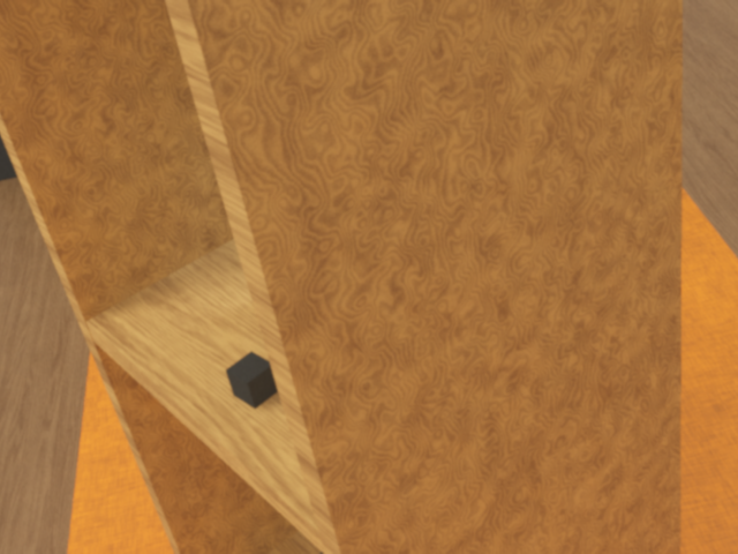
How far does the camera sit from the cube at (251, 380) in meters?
0.557 m
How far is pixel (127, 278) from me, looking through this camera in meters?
0.665 m
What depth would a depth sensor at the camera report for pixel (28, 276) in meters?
2.834 m
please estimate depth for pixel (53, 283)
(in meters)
2.785 m
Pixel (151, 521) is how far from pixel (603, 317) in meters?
0.518 m
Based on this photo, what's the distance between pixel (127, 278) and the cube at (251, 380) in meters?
0.150 m
